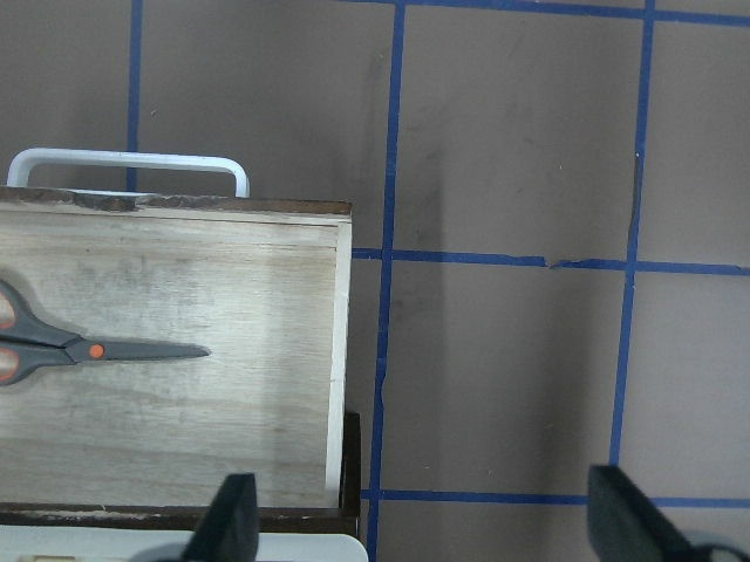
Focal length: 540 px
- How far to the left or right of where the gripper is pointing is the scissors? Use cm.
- 26.7 centimetres to the left
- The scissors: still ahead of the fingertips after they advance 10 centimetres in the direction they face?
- Yep
